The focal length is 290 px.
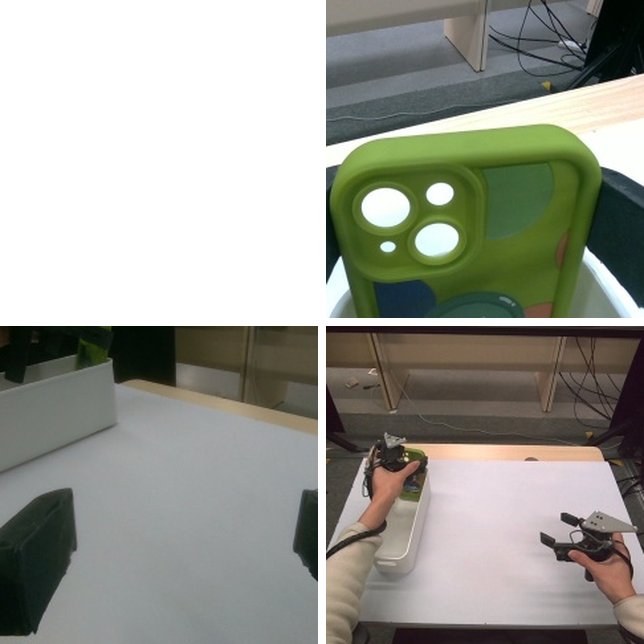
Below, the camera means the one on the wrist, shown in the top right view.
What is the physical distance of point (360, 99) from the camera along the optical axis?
4.898ft

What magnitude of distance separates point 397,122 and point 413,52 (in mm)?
732

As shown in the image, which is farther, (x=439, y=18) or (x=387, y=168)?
(x=439, y=18)

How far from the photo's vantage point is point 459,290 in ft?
0.306

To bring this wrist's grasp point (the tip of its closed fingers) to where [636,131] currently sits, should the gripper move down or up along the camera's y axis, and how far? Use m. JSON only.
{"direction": "up", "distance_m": 0.036}

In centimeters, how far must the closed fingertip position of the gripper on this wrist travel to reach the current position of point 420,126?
23.9

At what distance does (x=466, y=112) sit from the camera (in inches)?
57.67

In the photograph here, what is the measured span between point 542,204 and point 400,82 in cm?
168.2

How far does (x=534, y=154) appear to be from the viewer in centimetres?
8.0

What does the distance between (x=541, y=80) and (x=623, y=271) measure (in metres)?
1.713

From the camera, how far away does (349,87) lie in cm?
156.7

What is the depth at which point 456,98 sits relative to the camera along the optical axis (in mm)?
1535

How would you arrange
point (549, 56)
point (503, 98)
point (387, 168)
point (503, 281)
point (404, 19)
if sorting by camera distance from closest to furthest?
point (387, 168), point (503, 281), point (404, 19), point (503, 98), point (549, 56)

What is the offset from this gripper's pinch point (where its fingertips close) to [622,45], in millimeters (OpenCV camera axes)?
(582, -490, 1209)

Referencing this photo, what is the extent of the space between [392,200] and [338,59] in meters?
1.935

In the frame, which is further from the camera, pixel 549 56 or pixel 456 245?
pixel 549 56

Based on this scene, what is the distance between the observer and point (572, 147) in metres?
0.082

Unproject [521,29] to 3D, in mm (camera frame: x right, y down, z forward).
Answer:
(242, -891, 2041)

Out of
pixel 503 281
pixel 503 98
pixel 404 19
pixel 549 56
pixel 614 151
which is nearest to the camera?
pixel 503 281

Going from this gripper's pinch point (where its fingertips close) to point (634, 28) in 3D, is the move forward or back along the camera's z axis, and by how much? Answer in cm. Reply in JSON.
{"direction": "forward", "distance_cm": 114.4}

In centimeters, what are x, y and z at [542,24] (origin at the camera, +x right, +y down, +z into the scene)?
(39.8, -95.4, 212.1)

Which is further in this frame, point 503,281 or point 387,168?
point 503,281

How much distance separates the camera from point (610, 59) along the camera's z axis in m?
1.369

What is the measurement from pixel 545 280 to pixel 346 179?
0.072m

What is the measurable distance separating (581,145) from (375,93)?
163.1cm

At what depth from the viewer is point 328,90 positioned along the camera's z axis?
1535mm

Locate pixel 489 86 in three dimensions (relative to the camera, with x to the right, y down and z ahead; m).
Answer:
(0.020, -0.402, 1.626)
